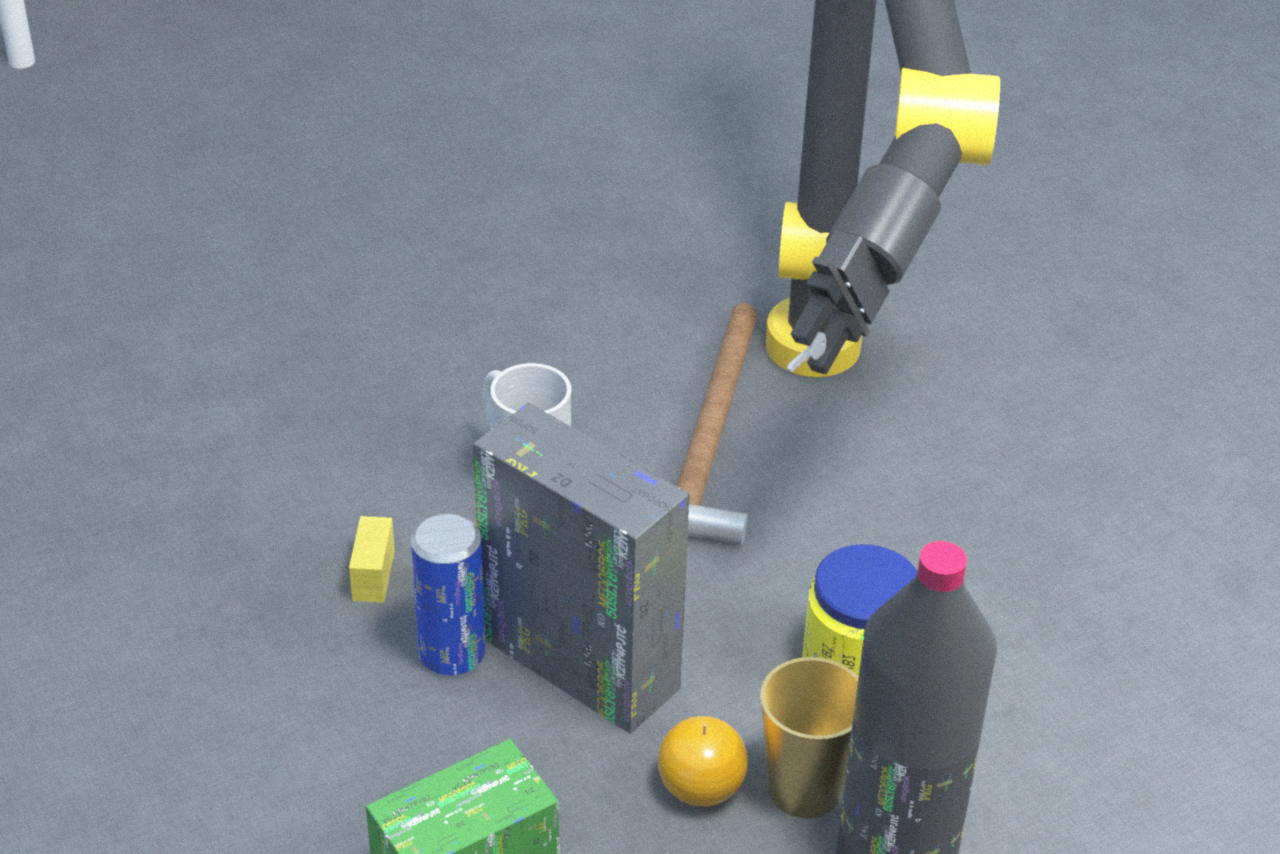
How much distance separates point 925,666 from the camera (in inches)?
55.01

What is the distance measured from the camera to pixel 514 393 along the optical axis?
184.1 cm

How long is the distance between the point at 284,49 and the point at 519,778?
44.83 inches

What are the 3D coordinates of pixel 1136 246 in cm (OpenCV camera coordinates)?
(49.5, -18.0, 215.8)

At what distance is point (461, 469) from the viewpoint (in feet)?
6.21

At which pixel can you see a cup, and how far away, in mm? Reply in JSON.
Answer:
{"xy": [808, 710], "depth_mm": 1620}

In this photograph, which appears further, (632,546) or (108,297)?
(108,297)

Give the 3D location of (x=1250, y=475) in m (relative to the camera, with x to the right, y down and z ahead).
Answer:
(0.538, 0.043, 1.907)

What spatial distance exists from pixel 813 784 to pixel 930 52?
55.5 centimetres

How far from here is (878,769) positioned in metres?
1.47

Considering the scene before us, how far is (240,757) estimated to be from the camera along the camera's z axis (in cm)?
164.7

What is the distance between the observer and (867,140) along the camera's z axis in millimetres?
2290

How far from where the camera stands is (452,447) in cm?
191.5

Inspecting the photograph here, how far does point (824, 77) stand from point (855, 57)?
0.03 meters

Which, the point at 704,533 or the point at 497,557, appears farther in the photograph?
the point at 704,533

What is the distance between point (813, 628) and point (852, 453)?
28.6cm

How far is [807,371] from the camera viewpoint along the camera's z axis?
1988 mm

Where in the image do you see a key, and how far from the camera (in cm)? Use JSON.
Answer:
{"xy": [812, 351], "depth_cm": 157.8}

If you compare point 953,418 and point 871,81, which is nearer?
point 953,418
